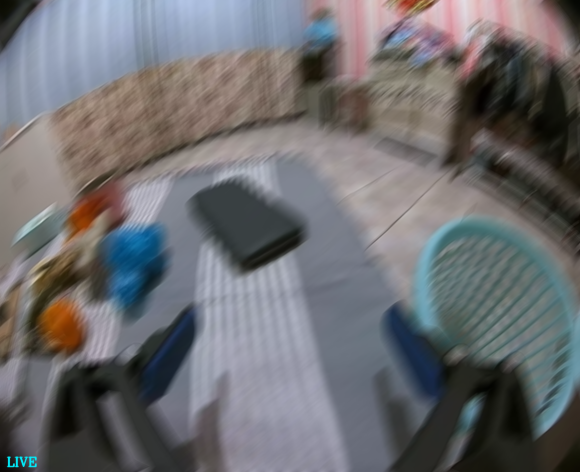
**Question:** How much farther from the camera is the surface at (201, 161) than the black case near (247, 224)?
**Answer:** Depth difference is 5.1 ft.

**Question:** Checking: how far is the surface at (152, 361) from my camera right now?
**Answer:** Somewhere near 0.2 ft.

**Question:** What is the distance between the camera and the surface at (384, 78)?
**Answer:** Looks like 4.9 ft.

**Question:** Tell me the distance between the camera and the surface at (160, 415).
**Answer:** 0.3 ft from the camera.

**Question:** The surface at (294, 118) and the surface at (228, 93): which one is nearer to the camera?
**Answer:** Closer: the surface at (228, 93)

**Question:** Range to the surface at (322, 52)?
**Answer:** Approximately 6.3 ft.

